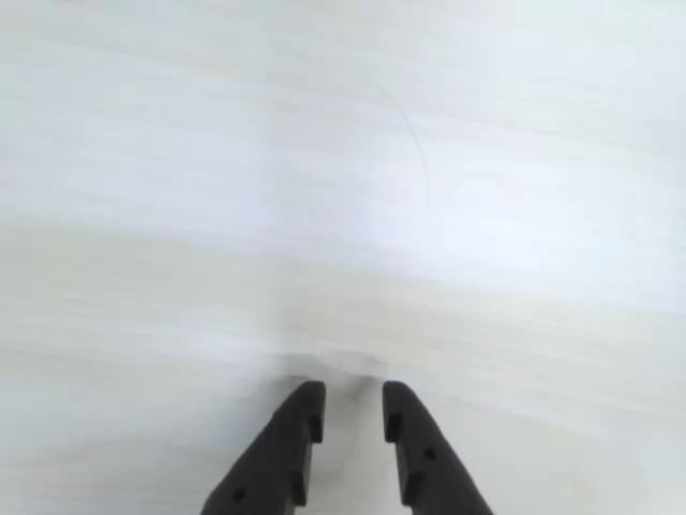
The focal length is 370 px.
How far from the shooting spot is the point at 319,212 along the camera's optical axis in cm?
12.5

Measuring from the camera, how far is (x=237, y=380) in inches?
4.98

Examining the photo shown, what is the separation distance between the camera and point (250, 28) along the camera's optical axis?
123 millimetres

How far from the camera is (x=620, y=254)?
127 millimetres

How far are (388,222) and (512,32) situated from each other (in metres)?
0.08

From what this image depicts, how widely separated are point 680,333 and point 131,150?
19.7 cm

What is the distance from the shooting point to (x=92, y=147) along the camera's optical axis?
121mm

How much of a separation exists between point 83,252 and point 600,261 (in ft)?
0.57

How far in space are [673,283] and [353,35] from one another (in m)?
0.14

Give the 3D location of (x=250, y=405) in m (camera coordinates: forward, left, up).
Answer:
(0.127, 0.021, -0.042)

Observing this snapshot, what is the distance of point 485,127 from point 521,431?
0.10 m

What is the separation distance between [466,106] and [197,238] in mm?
100

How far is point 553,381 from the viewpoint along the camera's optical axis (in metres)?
0.13

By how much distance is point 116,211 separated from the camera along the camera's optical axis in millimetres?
122

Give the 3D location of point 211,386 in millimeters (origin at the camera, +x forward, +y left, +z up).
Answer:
(126, 34, -36)

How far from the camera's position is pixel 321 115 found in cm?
12.3

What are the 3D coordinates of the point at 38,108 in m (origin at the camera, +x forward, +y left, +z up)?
(0.122, 0.090, 0.057)

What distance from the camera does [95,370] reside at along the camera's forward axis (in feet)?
0.41
